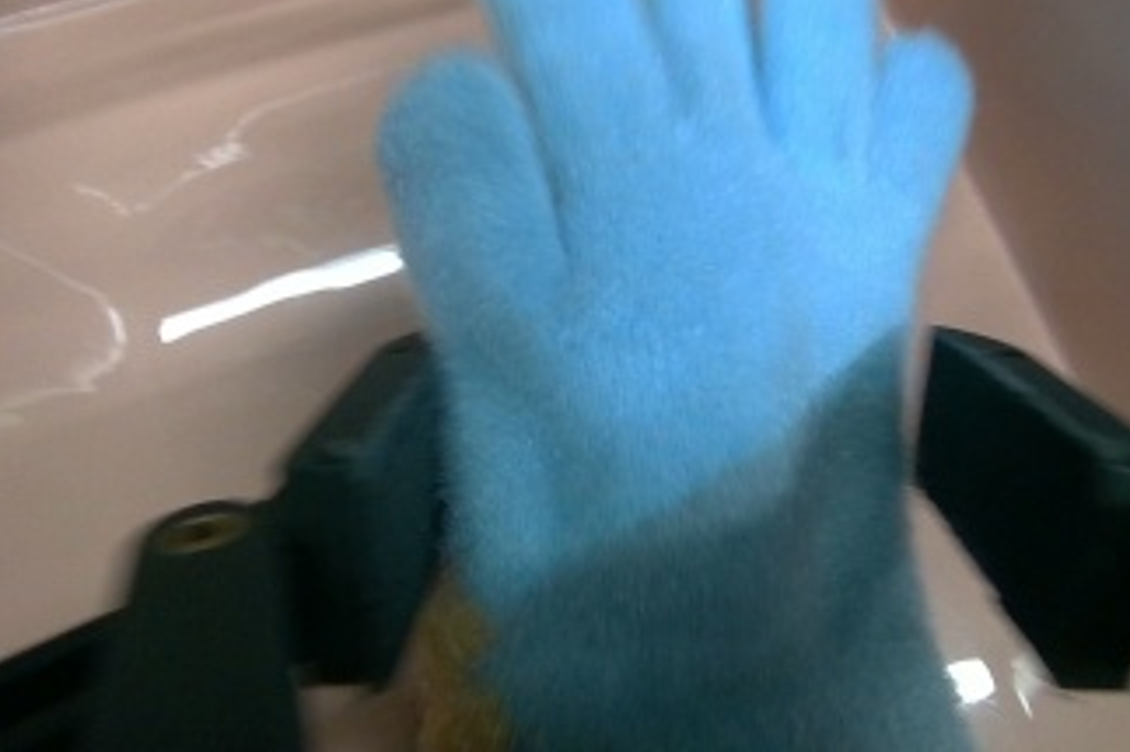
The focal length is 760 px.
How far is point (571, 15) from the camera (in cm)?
9.9
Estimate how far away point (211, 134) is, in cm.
16.3
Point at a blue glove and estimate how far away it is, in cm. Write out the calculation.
Pixel: (669, 183)
Edge pixels: (431, 330), (903, 333)
Apparent size = √((903 - 431)² + (333 - 330)²) = 472 px
Actual size ≈ 6.0 cm
Depth = focal length × actual size / apparent size = 760 × 6.0 / 472 = 9.7 cm
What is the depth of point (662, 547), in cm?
8.5
